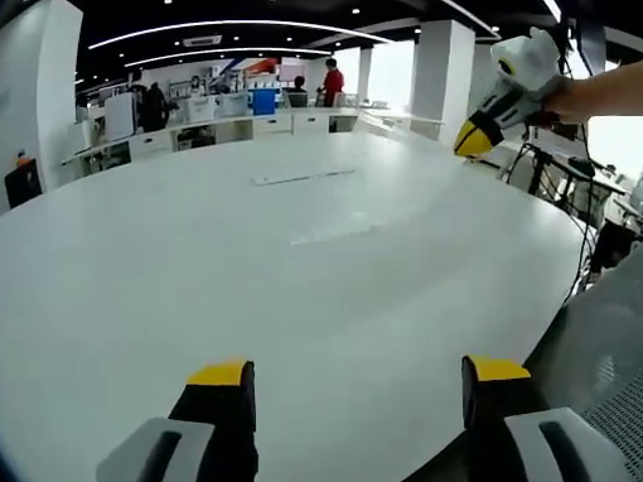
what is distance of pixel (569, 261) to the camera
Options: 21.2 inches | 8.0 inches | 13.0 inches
13.0 inches
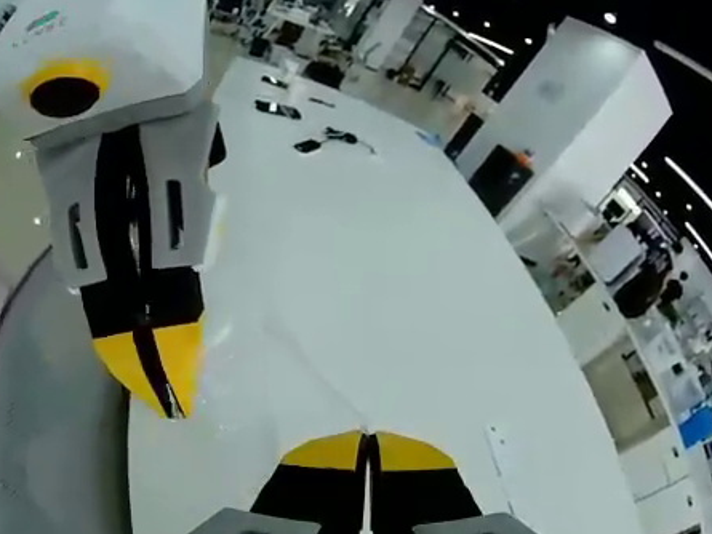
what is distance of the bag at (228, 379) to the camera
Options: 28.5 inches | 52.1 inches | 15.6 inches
15.6 inches
